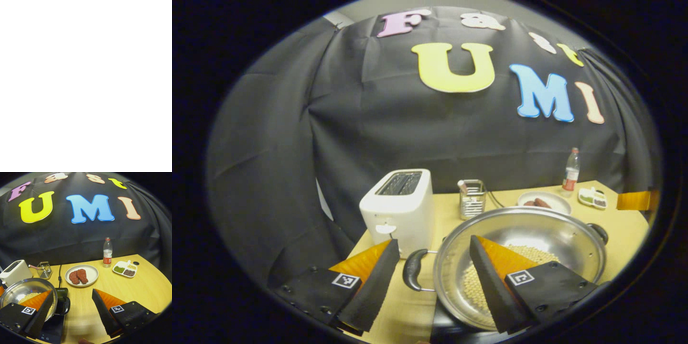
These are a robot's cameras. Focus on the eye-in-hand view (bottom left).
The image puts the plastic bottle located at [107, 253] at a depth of 49.0cm.
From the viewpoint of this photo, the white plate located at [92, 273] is 48.0cm away.
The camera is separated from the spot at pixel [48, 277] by 43.4cm.
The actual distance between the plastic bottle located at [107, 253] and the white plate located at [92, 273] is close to 18.0cm.
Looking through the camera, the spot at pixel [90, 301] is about 29.7cm away.
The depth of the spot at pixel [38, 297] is 9.4cm.
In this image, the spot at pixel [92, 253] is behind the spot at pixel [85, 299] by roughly 32.5cm.
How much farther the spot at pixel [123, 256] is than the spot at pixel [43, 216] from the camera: 25.3cm.
